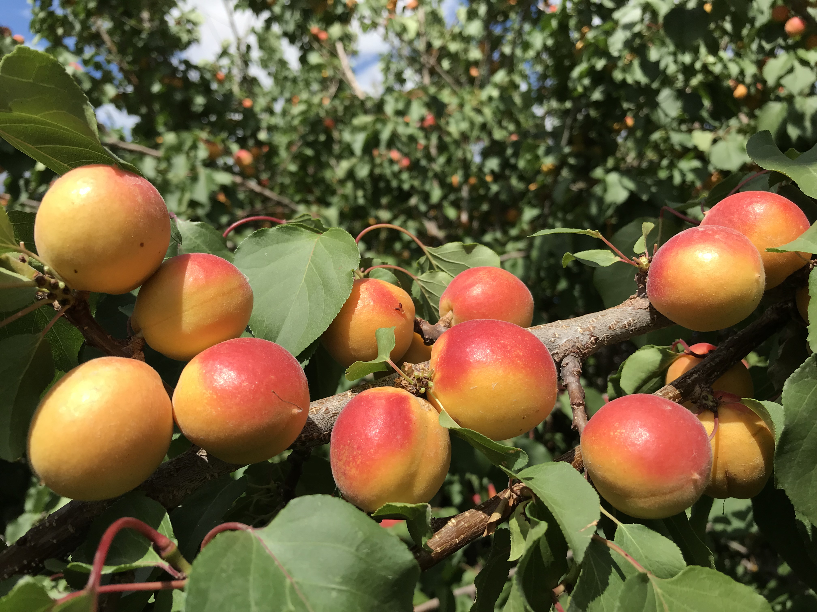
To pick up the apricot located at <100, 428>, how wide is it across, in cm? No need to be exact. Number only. 4
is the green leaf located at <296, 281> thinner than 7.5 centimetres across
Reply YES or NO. YES
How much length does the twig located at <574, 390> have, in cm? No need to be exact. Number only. 3
